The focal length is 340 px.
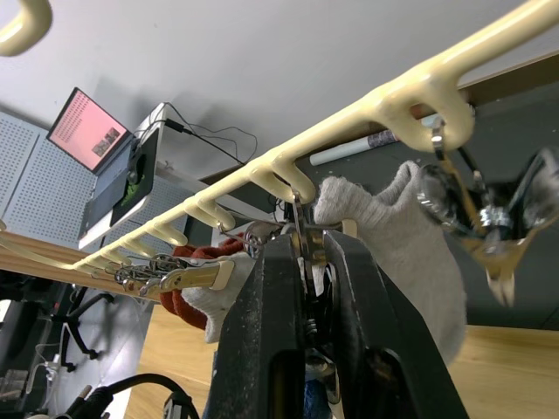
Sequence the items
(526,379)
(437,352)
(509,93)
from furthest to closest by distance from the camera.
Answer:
(509,93)
(526,379)
(437,352)

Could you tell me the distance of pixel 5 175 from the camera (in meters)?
1.267

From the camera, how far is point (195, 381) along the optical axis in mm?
558

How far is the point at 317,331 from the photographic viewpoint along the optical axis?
8.2 centimetres

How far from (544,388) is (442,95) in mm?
335

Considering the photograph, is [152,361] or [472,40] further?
[152,361]

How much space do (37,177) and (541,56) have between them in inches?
67.43

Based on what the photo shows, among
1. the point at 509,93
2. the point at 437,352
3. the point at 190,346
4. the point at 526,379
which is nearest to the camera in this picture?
the point at 437,352

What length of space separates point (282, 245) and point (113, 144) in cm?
128.1

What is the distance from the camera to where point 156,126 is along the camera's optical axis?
1.039 m

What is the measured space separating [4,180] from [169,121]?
0.716 meters

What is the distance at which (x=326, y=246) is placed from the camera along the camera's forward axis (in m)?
0.092

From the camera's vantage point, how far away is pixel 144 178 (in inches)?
38.18

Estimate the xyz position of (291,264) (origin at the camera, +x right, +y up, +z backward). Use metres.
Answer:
(0.003, -0.013, -0.077)

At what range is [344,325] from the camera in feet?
0.232

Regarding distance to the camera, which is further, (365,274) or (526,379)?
(526,379)

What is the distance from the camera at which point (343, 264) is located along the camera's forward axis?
3.03 inches

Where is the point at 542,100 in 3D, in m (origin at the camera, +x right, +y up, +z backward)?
(0.694, 0.279, -0.885)

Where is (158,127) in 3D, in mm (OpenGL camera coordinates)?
(-366, 242, -1030)

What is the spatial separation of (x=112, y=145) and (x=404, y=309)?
1314 mm

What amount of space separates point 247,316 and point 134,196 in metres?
0.996

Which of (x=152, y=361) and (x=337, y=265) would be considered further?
(x=152, y=361)

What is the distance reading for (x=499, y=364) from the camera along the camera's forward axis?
313 mm
